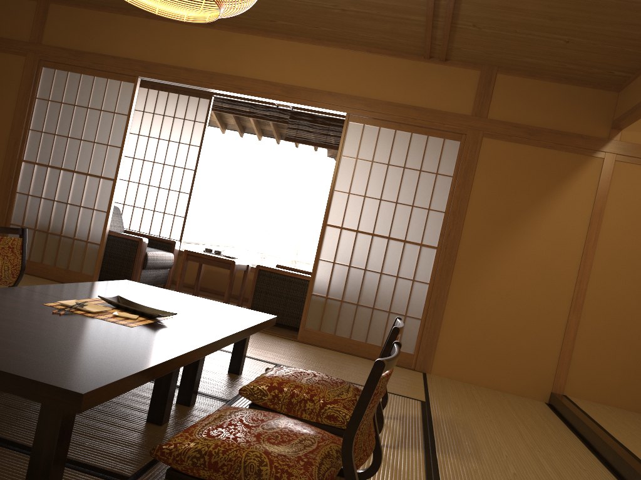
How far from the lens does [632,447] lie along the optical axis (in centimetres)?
312

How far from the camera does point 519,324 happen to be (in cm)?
434

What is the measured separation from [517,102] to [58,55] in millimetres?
4020

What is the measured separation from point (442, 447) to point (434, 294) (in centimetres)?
188

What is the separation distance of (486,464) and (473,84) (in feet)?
9.88

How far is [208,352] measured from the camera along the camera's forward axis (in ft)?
7.30

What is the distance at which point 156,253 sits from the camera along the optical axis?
556 centimetres

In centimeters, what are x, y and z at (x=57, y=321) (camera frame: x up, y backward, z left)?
(-26, -203, 96)

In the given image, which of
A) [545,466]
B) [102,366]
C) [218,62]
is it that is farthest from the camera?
[218,62]

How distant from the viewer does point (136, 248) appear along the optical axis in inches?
207

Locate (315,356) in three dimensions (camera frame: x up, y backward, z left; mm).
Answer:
(-791, -4155, 35)

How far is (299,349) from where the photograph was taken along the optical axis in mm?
4282

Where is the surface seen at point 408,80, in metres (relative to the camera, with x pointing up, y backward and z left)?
(1.39, -4.52, -0.72)

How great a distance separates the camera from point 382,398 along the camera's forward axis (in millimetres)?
2937

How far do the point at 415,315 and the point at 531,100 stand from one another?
3515 mm

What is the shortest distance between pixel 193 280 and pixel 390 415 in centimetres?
403

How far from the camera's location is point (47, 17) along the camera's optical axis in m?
5.06

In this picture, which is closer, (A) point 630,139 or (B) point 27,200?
(A) point 630,139

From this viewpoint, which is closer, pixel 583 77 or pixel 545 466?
pixel 545 466

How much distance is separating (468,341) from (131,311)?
282 cm

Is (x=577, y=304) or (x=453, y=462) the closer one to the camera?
(x=453, y=462)

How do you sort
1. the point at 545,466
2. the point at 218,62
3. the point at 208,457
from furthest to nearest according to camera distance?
the point at 218,62 > the point at 545,466 > the point at 208,457

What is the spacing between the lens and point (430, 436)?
9.23 feet
